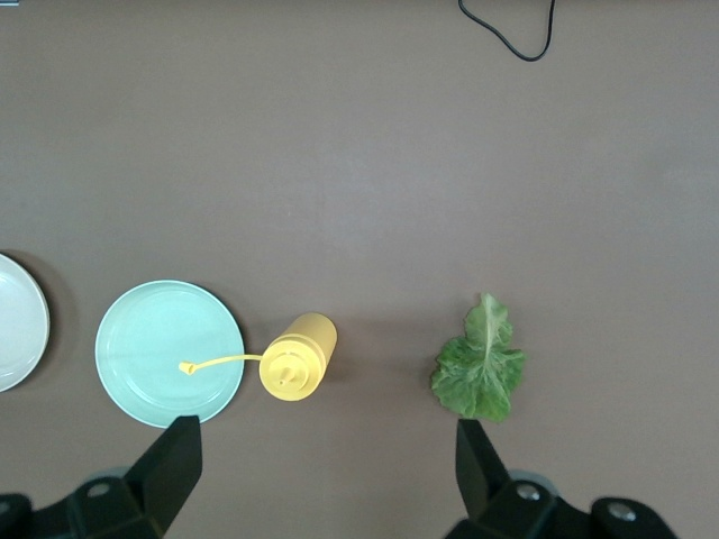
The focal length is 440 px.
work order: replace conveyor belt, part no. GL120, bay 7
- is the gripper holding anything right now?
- no, nothing
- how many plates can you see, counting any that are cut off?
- there are two plates.
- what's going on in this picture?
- a robot gripper is over a grayish-brown surface with a turquoise plate, part of a white plate, a yellow squeeze bottle and a green leaf on it.
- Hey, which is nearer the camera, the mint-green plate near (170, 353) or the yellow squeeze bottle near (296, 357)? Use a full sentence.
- For the mint-green plate near (170, 353) versus the yellow squeeze bottle near (296, 357), closer to the camera is the yellow squeeze bottle.
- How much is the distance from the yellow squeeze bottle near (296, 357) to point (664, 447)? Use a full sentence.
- The yellow squeeze bottle near (296, 357) and point (664, 447) sit about 53.1 centimetres from each other.
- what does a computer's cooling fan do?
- it moves air through the computer to keep its parts from overheating.
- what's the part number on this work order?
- the part number is GL120.
